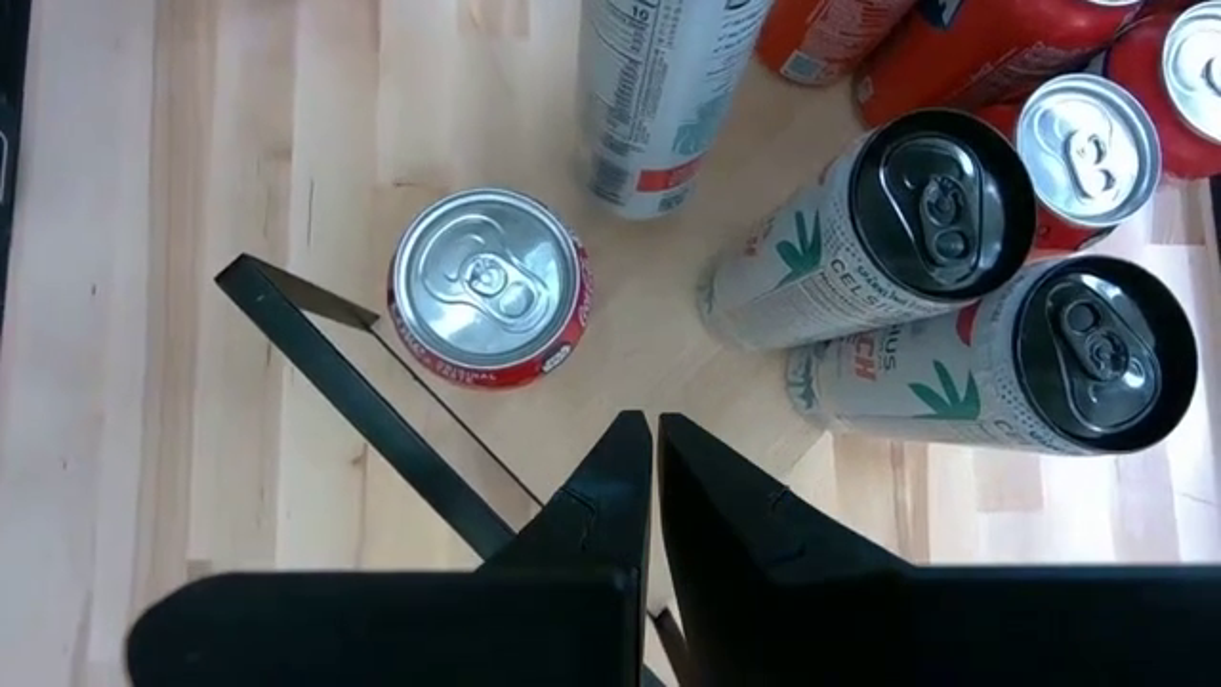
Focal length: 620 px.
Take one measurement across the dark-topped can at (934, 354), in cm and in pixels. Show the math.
Physical span ≈ 15.1 cm
Endpoints: (790, 354), (1197, 354)
Span in pixels = 1197 - 790 = 407 px
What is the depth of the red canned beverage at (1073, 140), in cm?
21.2
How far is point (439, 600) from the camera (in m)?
0.034
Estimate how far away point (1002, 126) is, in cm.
21.3
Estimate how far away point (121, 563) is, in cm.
31.9
